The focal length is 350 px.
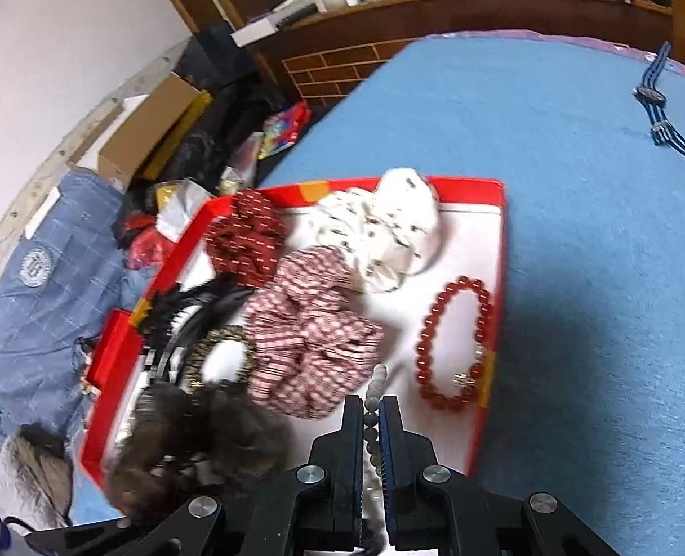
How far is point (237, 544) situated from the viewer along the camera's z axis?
6.0cm

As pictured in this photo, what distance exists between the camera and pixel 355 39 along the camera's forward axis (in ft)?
2.466

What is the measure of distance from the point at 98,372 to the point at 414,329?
100.2cm

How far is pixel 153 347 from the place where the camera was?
21.2cm

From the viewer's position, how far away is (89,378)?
0.786 metres

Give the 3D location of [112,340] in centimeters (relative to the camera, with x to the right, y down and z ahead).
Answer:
(-68.1, 16.1, 84.4)

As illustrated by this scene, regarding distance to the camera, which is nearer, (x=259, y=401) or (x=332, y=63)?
(x=259, y=401)

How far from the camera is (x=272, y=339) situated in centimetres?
17.5

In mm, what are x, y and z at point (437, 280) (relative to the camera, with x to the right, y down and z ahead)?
(55, 1, 197)

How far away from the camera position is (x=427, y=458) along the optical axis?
3.28 inches

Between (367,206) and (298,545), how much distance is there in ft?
0.617

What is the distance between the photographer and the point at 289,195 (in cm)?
27.5

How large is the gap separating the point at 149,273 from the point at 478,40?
2.945ft

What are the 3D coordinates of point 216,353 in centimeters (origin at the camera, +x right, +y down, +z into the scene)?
(-8.9, 5.0, 22.6)

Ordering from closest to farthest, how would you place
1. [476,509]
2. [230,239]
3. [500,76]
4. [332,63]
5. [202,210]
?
[476,509] < [230,239] < [202,210] < [500,76] < [332,63]

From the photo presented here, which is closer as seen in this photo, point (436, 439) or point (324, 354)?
point (436, 439)

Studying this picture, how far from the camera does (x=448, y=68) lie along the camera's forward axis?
40.2cm

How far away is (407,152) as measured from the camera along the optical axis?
0.302m

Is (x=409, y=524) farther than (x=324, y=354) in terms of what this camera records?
No

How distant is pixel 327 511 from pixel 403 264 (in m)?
0.140

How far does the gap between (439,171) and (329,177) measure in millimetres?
107

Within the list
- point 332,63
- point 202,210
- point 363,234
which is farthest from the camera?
point 332,63
